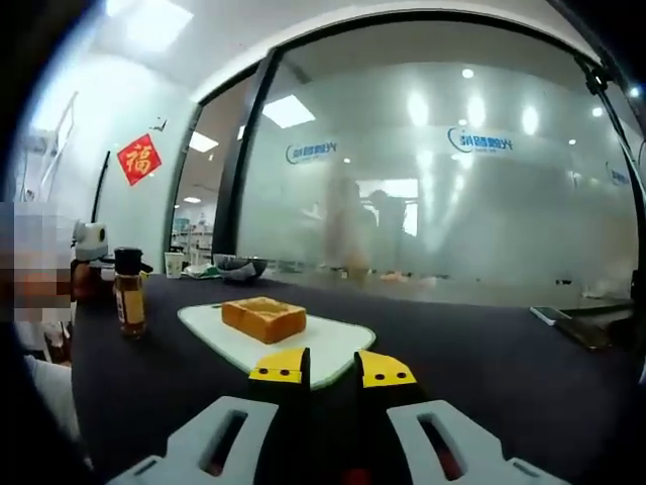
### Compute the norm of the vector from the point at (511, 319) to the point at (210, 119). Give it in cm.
215.0 cm

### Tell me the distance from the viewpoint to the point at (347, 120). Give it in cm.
74.7 cm

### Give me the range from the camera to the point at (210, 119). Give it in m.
1.332 m

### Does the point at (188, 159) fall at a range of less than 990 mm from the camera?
no

